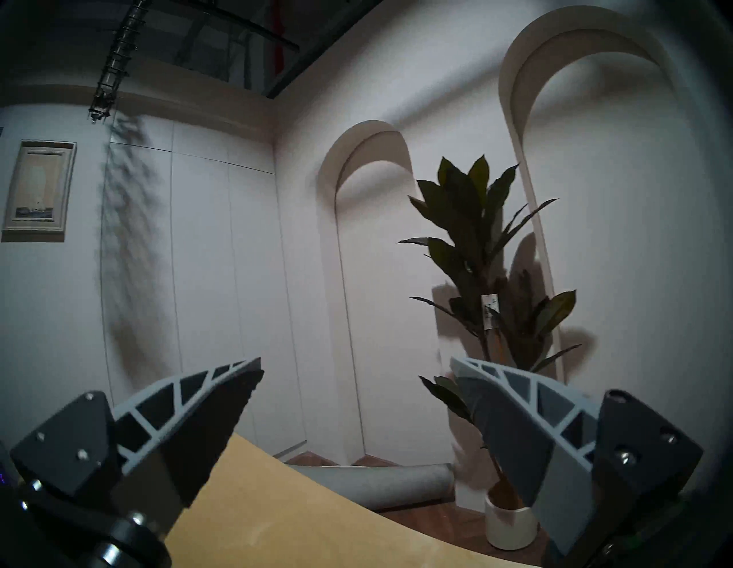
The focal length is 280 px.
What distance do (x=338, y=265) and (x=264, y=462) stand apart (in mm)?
1548

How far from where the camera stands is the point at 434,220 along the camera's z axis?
40.48 inches

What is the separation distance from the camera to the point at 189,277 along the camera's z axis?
5.453 feet

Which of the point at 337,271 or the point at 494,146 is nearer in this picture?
the point at 494,146

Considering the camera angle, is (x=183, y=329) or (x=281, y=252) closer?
(x=183, y=329)

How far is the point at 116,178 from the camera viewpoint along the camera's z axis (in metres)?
1.423

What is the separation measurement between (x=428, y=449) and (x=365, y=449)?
1.807ft

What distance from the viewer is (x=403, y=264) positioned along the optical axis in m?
1.672

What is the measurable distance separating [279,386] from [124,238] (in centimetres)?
138.6

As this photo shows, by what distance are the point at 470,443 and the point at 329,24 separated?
275.6 cm

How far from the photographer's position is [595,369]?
3.348 feet

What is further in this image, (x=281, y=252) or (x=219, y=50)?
(x=219, y=50)

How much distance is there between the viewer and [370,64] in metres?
1.573

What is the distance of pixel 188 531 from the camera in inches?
12.62

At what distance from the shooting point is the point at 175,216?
1654mm

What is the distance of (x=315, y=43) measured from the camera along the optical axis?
5.996 ft

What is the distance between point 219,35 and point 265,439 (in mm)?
4822

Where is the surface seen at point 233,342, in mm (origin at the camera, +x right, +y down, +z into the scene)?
(-836, 399, 1788)

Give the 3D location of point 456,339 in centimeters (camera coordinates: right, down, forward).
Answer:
(44.2, 26.2, 126.0)

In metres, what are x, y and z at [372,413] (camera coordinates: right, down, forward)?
(0.087, 0.892, 1.848)

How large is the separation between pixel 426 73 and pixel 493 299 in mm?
1207

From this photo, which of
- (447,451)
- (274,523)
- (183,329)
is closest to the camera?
(274,523)

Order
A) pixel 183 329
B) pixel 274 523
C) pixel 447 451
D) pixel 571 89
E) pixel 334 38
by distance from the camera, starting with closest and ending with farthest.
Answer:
pixel 274 523 → pixel 571 89 → pixel 447 451 → pixel 183 329 → pixel 334 38
